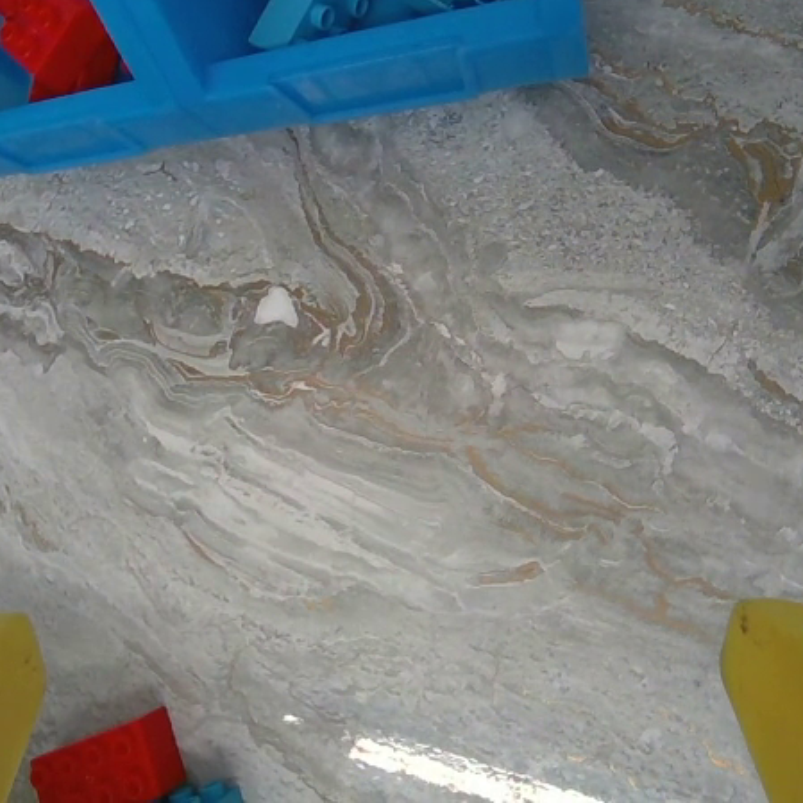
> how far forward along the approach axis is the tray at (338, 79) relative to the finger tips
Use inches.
8.2
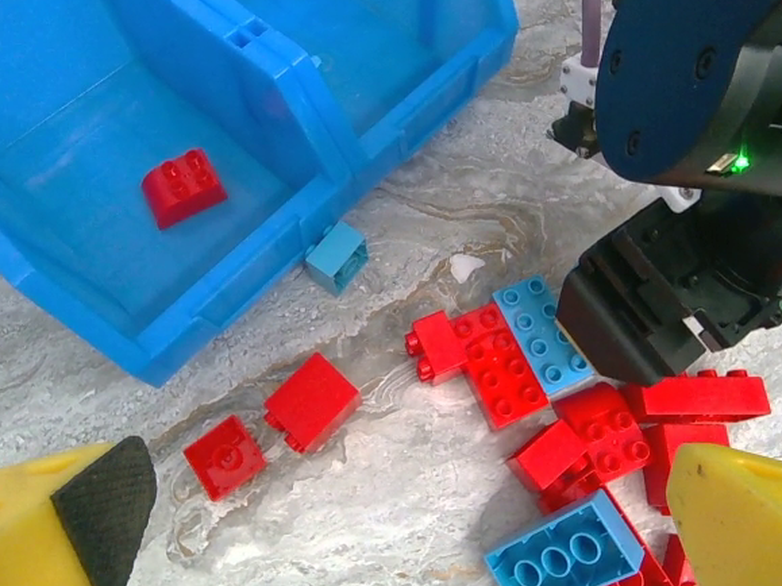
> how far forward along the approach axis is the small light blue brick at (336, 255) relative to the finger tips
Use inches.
8.2
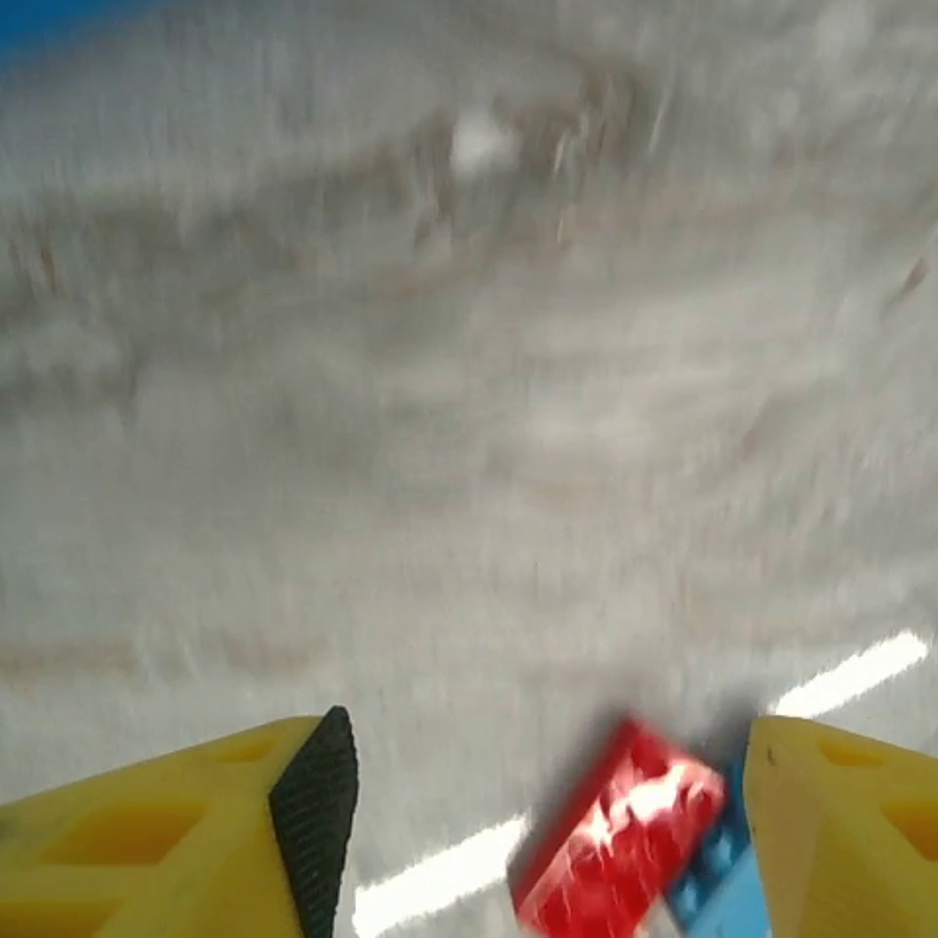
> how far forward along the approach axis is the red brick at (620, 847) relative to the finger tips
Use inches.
3.1
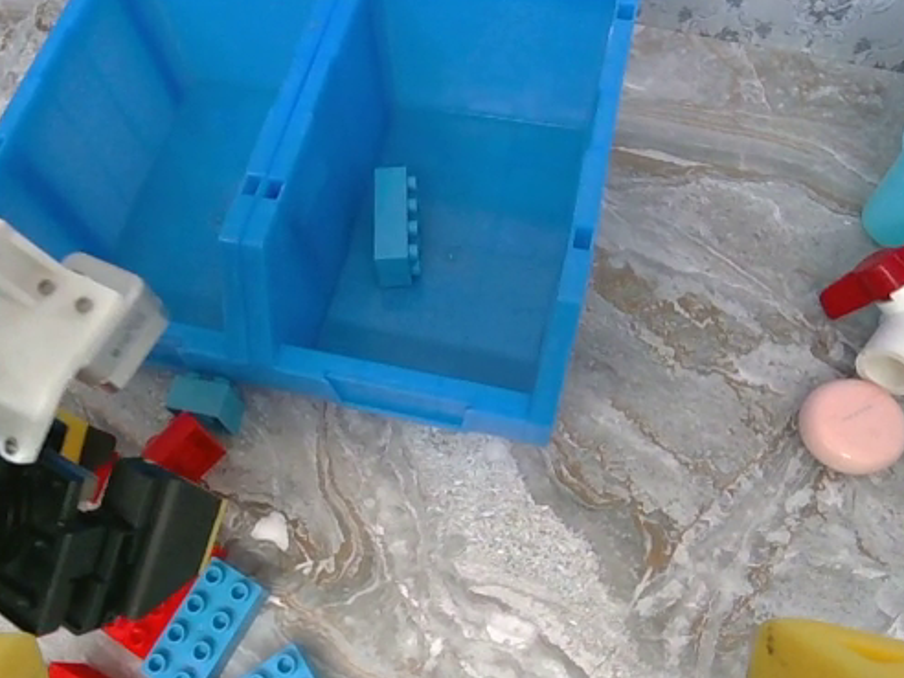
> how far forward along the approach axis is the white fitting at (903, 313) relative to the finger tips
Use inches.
10.7
